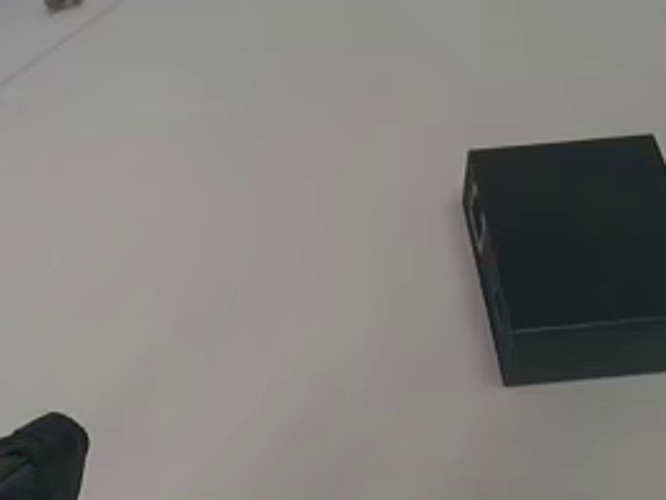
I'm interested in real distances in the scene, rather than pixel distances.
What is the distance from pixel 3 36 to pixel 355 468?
21.3cm

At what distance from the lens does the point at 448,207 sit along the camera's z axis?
0.259 meters

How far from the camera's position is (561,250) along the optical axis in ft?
0.700

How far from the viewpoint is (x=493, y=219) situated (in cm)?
22.1

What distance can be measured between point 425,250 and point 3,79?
0.161 m

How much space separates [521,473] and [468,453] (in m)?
0.012

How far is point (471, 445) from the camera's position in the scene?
210 mm

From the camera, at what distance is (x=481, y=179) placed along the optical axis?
229mm

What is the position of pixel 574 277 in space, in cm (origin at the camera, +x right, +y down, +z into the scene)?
(5.0, 0.6, 20.9)

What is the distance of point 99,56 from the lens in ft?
1.083

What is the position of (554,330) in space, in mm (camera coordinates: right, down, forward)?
(45, 16, 201)

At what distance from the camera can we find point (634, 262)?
0.689 feet

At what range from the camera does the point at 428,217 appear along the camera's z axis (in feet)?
0.845

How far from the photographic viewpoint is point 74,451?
0.099 metres

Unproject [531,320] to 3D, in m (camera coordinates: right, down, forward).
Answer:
(0.040, 0.015, 0.202)
